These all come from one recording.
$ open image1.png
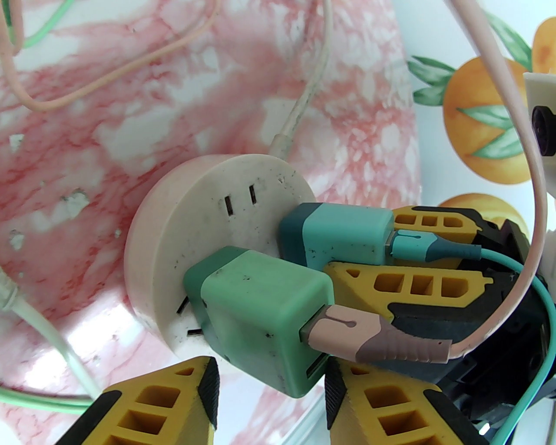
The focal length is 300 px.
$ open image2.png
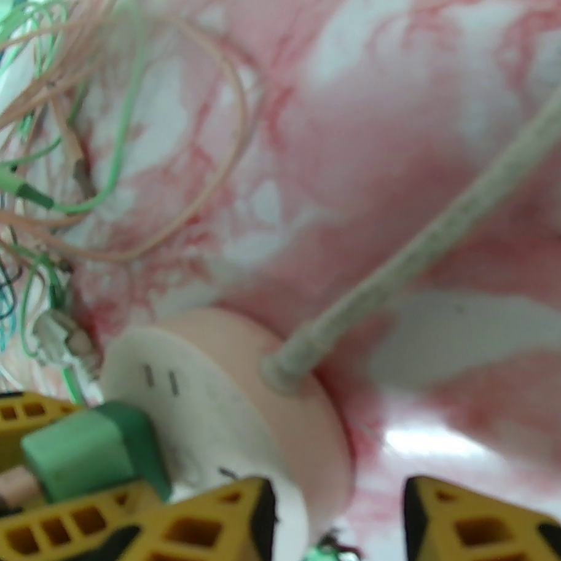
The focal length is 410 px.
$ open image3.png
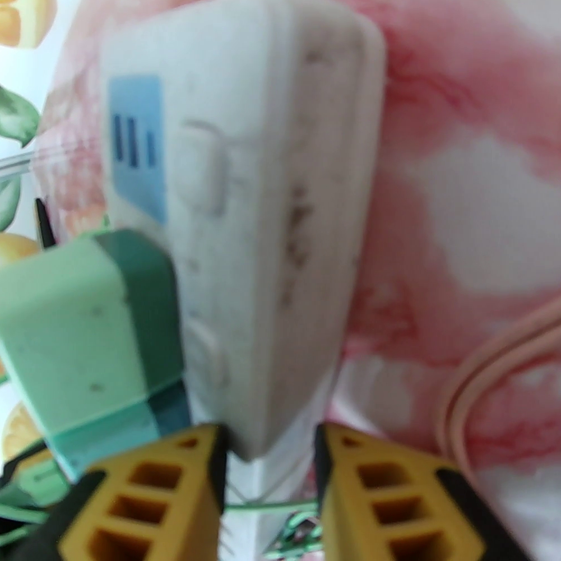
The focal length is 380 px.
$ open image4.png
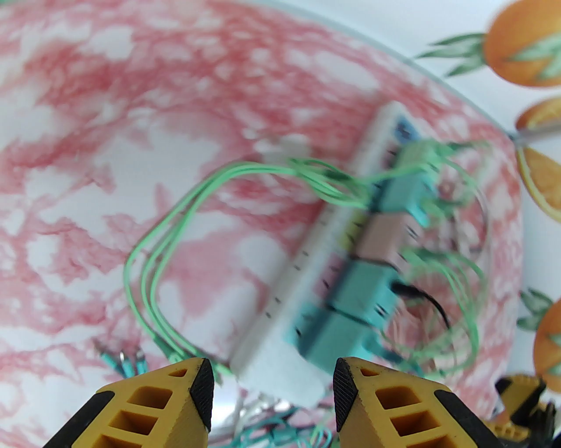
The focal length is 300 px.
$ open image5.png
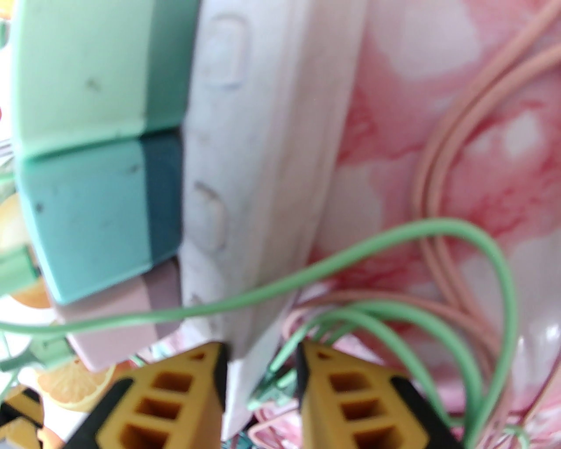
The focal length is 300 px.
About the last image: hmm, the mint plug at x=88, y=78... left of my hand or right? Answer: left
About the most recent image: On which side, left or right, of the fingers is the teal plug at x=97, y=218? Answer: left
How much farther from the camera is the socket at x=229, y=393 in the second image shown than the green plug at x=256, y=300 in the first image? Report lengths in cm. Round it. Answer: 3 cm
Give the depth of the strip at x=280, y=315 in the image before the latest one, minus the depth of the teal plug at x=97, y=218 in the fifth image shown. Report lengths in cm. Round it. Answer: 14 cm
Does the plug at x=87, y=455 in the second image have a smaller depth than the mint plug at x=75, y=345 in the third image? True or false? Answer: false
